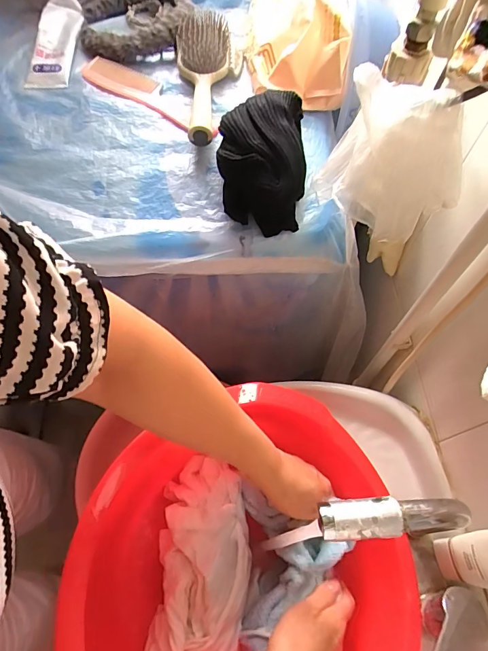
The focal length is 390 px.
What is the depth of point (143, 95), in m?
0.503
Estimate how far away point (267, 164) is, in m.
0.405
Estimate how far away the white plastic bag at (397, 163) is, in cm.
36.1
